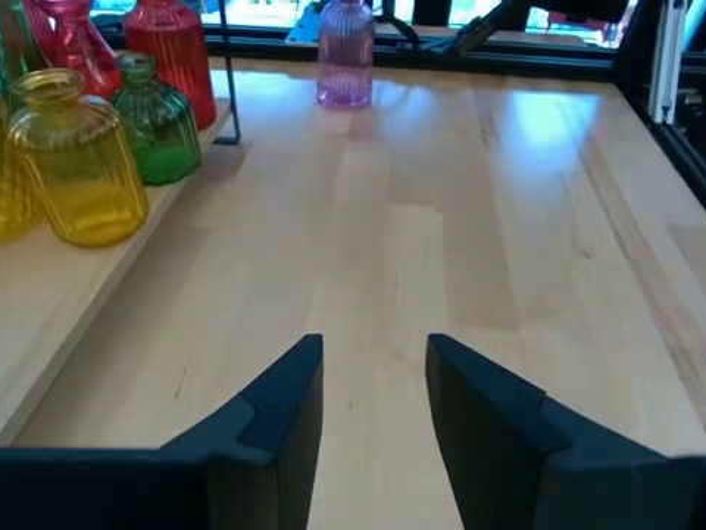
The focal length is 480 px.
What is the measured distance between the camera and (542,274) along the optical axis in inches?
14.24

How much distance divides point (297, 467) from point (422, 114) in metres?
0.518

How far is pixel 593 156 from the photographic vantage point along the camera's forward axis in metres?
0.488

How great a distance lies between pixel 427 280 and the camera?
13.80 inches

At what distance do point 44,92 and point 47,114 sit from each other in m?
0.011

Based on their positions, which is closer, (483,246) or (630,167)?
(483,246)

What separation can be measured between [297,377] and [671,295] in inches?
14.31

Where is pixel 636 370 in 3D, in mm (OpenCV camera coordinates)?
(176, 66, 303)

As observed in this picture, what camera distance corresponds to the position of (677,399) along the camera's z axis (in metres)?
0.290

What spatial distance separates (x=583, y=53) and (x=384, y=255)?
47.5cm

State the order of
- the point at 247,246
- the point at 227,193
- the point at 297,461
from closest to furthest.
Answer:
the point at 297,461 → the point at 247,246 → the point at 227,193

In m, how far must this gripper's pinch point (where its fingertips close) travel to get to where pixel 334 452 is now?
0.167

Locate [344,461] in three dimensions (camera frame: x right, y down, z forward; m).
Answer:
(-0.005, 0.104, 0.251)

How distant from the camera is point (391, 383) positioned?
0.287 metres

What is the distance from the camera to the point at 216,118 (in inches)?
16.52

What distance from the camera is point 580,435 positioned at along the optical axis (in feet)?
0.208

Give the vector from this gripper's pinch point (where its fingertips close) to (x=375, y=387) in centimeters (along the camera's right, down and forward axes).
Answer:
(0.9, 5.3, 17.5)

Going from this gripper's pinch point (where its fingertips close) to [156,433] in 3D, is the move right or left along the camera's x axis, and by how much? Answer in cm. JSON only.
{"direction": "left", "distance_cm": 11.3}

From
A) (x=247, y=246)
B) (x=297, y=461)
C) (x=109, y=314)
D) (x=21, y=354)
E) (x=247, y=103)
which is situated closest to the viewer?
(x=297, y=461)

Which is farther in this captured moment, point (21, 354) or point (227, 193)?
point (227, 193)

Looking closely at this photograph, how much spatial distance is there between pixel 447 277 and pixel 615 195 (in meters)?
0.203

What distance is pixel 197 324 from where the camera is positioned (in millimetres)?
312

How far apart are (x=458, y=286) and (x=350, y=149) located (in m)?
0.200

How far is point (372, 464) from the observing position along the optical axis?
25.2 centimetres

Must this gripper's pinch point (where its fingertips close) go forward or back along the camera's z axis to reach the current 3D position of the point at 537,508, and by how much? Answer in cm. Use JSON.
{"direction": "back", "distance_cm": 4.8}

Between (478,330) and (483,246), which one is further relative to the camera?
(483,246)

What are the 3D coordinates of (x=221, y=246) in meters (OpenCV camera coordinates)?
(-0.103, -0.014, 0.366)
